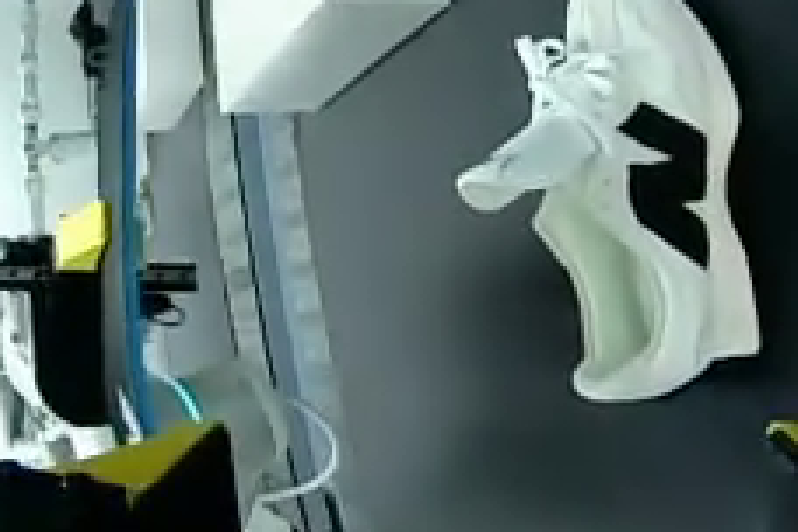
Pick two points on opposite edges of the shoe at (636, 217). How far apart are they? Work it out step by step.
Actual size ~ 23.9 cm
Endpoints: (548, 39), (709, 362)
Size in the image = sqrt((709 - 548)**2 + (362 - 39)**2) = 361 px
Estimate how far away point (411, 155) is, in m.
0.809
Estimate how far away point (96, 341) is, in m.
0.358
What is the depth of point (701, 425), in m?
0.502
